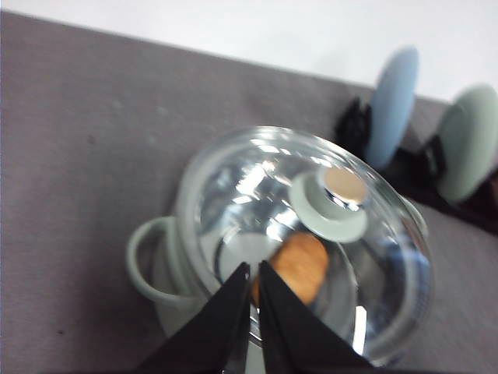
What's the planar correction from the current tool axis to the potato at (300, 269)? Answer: 1.6 in right, then 4.5 in down
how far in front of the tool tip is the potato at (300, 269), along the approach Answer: 6.8 in
